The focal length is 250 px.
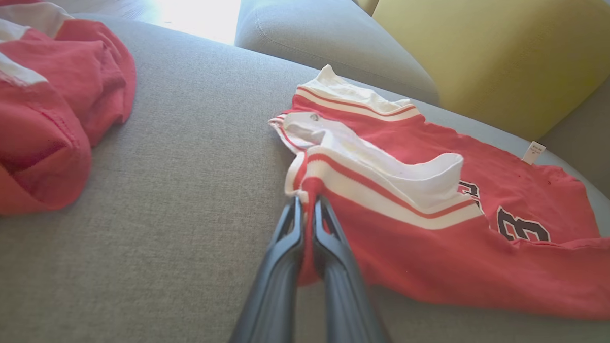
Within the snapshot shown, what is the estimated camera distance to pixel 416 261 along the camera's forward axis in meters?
0.14

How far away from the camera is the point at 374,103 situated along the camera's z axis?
12.38 inches

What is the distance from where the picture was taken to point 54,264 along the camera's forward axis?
0.11 m

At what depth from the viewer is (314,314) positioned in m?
0.14

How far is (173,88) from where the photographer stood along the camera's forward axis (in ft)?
0.74

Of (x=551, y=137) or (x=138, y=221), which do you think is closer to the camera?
(x=138, y=221)

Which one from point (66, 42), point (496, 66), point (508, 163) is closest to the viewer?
point (66, 42)

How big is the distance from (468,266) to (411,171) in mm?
66

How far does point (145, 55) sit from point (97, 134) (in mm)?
143

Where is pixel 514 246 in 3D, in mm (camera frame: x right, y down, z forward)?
(171, 61, 193)

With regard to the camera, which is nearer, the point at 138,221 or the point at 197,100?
the point at 138,221

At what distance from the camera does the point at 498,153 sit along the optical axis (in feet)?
1.10

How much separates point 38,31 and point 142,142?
0.12 metres

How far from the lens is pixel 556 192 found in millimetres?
321

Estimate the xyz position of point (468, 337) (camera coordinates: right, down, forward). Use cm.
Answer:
(11.0, 11.2, 15.6)

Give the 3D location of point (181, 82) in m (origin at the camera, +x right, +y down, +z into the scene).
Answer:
(-0.117, -0.084, 0.237)

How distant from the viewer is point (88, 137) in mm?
151

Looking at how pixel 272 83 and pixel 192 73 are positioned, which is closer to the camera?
pixel 192 73

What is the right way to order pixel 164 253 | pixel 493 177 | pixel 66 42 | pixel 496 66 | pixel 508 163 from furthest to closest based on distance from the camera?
1. pixel 496 66
2. pixel 508 163
3. pixel 493 177
4. pixel 66 42
5. pixel 164 253

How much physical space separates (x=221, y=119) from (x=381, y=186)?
0.482 feet

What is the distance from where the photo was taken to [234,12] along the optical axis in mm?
1619

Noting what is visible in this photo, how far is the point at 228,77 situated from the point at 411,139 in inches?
8.43

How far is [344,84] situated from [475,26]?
0.65m
